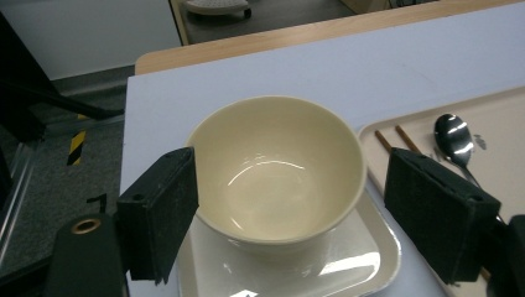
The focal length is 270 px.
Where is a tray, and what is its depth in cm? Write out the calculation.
Position in the image: (347, 266)
Edges: (178, 272), (395, 239)
Size in pixels = √((395 - 178)² + (272 - 239)²) = 219 px
Real size ≈ 15.3 cm
Distance = focal length · real size / size in pixels = 270 · 15.3 / 219 = 18.9 cm
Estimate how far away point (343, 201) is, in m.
0.176
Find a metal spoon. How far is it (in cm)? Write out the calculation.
Position in the image: (452, 136)
Edges: (447, 156), (473, 146)
Size in pixels = √((473 - 447)² + (156 - 146)²) = 28 px
Real size ≈ 2.6 cm
Distance = focal length · real size / size in pixels = 270 · 2.6 / 28 = 25.1 cm
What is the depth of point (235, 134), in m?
0.220
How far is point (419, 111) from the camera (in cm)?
27.7
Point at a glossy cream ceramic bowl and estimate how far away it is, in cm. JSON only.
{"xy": [281, 167], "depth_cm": 23.6}
